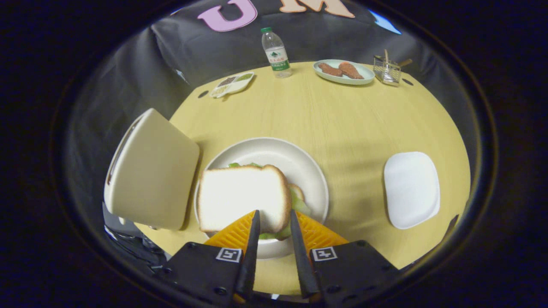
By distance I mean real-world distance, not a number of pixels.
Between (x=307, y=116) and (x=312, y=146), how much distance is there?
90 millimetres

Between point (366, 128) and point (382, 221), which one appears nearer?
point (382, 221)

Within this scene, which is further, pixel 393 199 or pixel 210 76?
pixel 210 76

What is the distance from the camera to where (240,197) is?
155mm

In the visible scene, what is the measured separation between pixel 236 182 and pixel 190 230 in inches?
7.31

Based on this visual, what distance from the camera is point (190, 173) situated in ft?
0.839

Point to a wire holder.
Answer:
(387, 68)

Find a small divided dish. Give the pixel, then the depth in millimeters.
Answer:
[232, 83], 445 millimeters

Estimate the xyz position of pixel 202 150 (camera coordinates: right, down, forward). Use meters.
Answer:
(-0.183, -0.025, 0.308)

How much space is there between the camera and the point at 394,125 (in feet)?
0.740

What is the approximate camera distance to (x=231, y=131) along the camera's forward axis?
12.41 inches

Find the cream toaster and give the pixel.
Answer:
(150, 171)

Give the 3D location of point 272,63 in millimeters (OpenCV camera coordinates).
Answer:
(-16, -360, 352)

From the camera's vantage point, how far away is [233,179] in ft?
0.542

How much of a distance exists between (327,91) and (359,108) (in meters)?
0.106

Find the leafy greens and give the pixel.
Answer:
[299,203]

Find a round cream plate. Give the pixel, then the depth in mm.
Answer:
(274, 149), 238 mm

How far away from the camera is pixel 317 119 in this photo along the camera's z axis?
0.277 metres

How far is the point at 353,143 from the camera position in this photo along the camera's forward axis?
0.748 feet

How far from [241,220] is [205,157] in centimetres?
23.0

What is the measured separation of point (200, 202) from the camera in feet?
0.513

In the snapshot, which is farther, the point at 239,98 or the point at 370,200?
the point at 239,98

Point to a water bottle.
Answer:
[276,53]
